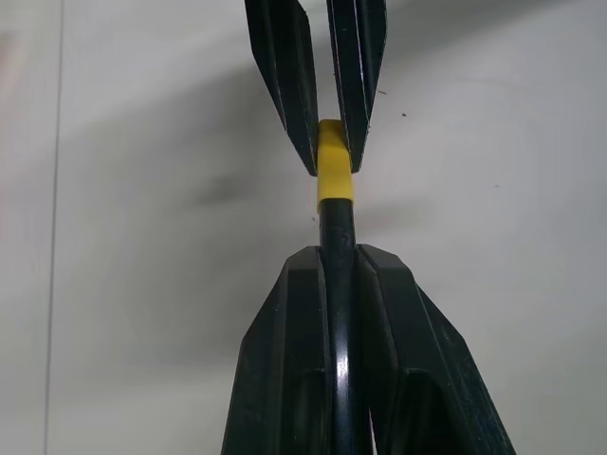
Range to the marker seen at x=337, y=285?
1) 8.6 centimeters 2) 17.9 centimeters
1

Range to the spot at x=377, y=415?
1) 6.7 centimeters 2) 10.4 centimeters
1

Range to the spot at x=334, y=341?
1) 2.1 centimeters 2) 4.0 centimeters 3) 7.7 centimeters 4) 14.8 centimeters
3

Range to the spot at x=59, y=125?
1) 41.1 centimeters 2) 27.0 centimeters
2

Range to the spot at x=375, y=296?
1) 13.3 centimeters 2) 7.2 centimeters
2

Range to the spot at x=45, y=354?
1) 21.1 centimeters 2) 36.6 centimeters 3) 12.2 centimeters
1

